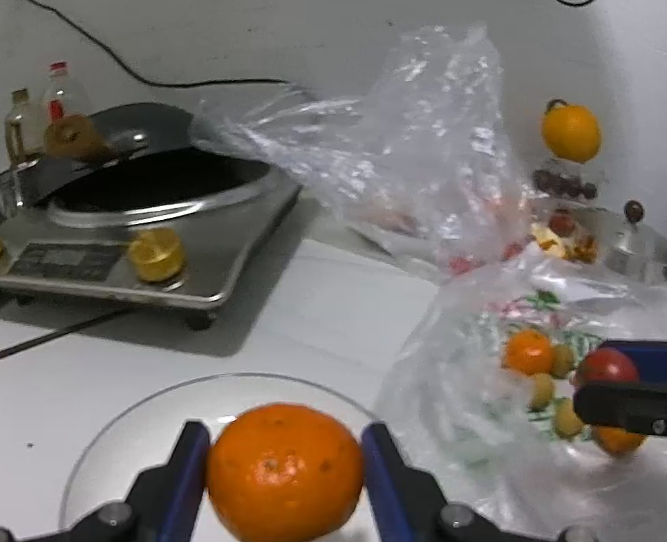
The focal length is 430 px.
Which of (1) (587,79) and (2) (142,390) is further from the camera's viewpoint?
(1) (587,79)

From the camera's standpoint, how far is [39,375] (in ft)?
0.923

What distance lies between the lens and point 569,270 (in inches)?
13.21

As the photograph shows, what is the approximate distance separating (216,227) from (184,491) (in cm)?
28.9

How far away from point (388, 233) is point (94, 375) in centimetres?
32.7

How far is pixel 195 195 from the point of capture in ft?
1.268

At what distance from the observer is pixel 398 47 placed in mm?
452

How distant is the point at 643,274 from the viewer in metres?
0.404

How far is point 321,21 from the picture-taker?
2.014ft

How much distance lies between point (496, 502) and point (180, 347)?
263 millimetres

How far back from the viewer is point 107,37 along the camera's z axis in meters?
0.621

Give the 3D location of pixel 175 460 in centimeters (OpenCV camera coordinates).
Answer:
(-3.8, 4.5, 9.0)

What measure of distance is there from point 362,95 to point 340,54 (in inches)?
3.06

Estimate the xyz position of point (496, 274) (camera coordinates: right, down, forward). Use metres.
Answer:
(0.140, 0.000, 0.344)

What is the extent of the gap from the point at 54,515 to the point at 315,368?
21.0 cm

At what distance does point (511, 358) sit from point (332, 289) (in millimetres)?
189

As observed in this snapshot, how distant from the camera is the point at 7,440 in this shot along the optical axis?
8.49 inches

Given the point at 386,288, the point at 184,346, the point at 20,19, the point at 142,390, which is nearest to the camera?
the point at 142,390

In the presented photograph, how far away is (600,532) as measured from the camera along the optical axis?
0.178 meters

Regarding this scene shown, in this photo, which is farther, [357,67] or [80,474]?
[357,67]

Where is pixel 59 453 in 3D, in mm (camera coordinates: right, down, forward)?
(-178, 116, 215)

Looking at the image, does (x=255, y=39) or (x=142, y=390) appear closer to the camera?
(x=142, y=390)

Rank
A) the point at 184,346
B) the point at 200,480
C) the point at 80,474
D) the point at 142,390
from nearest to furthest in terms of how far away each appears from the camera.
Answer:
1. the point at 200,480
2. the point at 80,474
3. the point at 142,390
4. the point at 184,346
